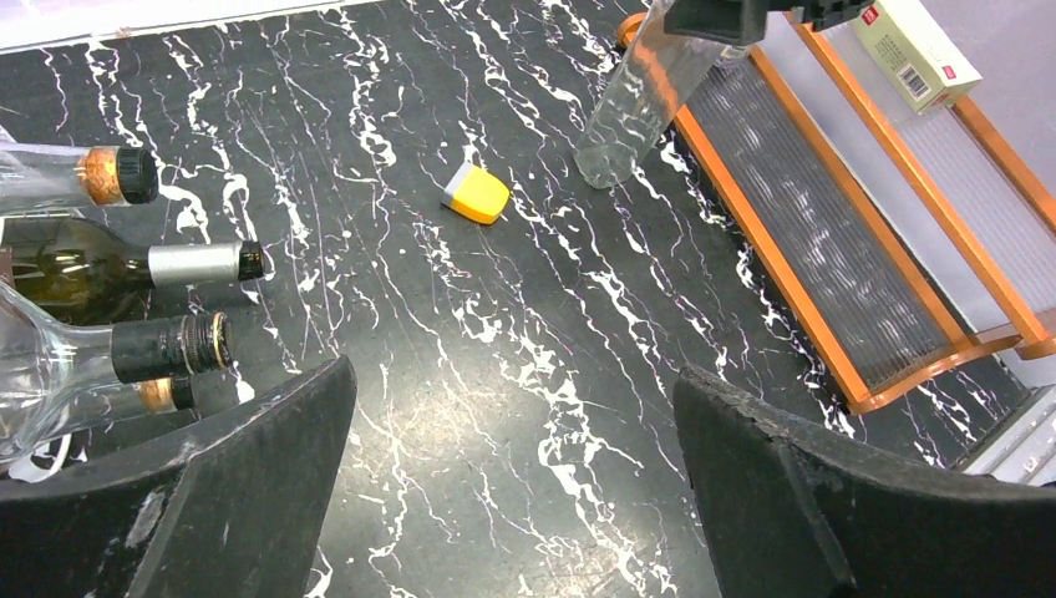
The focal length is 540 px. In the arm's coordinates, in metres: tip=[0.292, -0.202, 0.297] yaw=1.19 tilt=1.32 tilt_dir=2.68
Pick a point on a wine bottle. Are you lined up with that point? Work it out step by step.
Wine bottle: at (56, 177)
Going straight down, the gripper lands at: (408, 482)
Error right in the picture ~ -0.194 m
Error up in the picture ~ 0.116 m
Picture right, in the arm's axes = (cos(yaw), sin(yaw)) = (cos(1.19), sin(1.19)) = (0.372, 0.928)
Picture up, in the arm's axes = (-sin(yaw), cos(yaw)) = (-0.928, 0.372)
Move = error right * picture right + error up * picture up = -0.194 * (0.372, 0.928) + 0.116 * (-0.928, 0.372) = (-0.180, -0.137) m
Target = tip + move = (0.292, -0.202) + (-0.180, -0.137) = (0.112, -0.339) m
Length of the move = sqrt((-0.180)**2 + (-0.137)**2) = 0.226 m
Lined up (within 0.02 m)? 0.226 >= 0.02, so no
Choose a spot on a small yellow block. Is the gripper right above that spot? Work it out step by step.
Small yellow block: at (475, 192)
Going straight down, the gripper lands at: (408, 482)
Error right in the picture ~ 0.036 m
Error up in the picture ~ 0.248 m
Picture right, in the arm's axes = (cos(yaw), sin(yaw)) = (cos(1.19), sin(1.19)) = (0.372, 0.928)
Picture up, in the arm's axes = (-sin(yaw), cos(yaw)) = (-0.928, 0.372)
Move = error right * picture right + error up * picture up = 0.036 * (0.372, 0.928) + 0.248 * (-0.928, 0.372) = (-0.217, 0.126) m
Target = tip + move = (0.292, -0.202) + (-0.217, 0.126) = (0.075, -0.076) m
Length of the move = sqrt((-0.217)**2 + 0.126**2) = 0.251 m
Lined up (within 0.02 m)? 0.251 >= 0.02, so no
